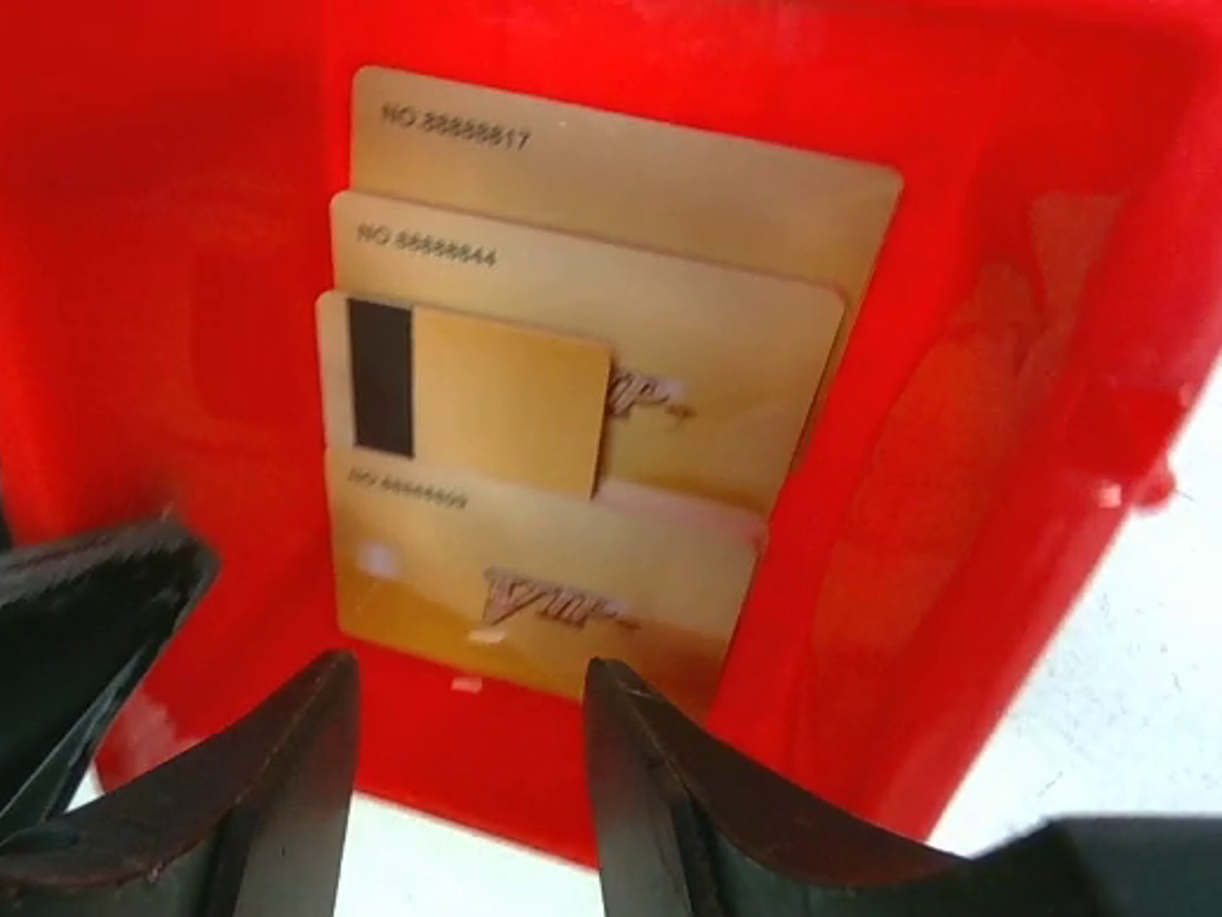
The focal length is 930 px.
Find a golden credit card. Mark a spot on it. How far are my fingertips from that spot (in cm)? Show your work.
Where the fingertips would meet: pixel (468, 678), depth ~ 14.9 cm
Golden credit card: pixel (473, 574), depth ~ 19.2 cm
Ahead = object depth - fingertip depth = 19.2 - 14.9 = 4.3 cm
Right of the fingertips ~ 0.0 cm
Down from the fingertips ~ -1.6 cm
Total distance = sqrt(ahead**2 + right**2 + down**2) = sqrt(4.3**2 + 0.0**2 + (-1.6)**2) = 4.6 cm
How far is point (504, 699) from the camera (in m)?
0.203
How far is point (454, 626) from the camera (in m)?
0.200
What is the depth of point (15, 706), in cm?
12.0
